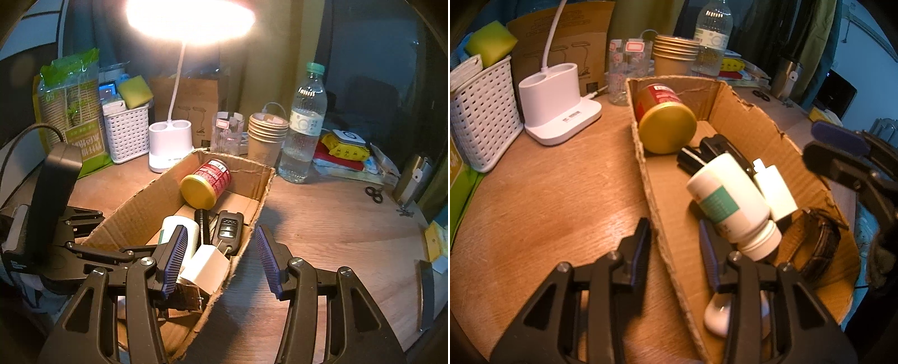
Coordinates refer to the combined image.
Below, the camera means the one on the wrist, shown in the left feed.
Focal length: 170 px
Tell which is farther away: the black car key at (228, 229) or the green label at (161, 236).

the black car key

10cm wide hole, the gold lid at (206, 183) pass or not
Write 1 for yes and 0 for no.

1

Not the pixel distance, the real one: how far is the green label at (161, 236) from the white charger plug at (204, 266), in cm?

Straight line: 5.5cm.

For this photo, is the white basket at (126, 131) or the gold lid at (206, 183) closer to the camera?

The gold lid is closest.

